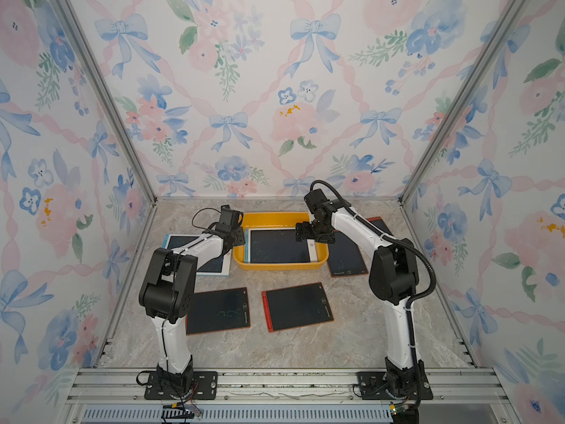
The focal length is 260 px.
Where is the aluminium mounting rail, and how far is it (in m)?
(237, 387), 0.769 m
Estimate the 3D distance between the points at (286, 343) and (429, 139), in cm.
93.3
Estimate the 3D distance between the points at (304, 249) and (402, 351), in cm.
49.1
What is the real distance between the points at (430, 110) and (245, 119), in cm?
66.3
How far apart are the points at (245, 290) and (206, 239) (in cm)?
34.4
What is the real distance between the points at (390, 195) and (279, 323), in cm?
82.7
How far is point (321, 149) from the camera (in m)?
1.071
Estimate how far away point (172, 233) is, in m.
1.104
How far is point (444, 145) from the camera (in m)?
1.001
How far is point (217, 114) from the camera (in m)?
0.957
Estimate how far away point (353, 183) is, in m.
1.204
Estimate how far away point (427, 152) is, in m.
1.051
